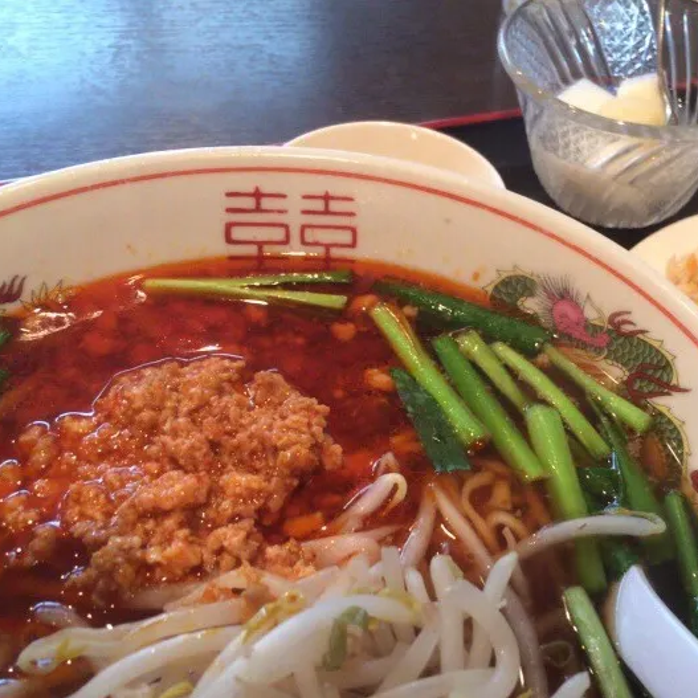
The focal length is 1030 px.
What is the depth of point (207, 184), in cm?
21.7
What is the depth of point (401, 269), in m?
0.23
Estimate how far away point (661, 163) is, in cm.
29.1
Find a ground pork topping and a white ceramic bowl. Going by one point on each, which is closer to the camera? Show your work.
Ground pork topping: at (176, 469), depth ~ 20.2 cm
White ceramic bowl: at (405, 146), depth ~ 30.1 cm
Compare the depths: 20.2 < 30.1
Closer: ground pork topping
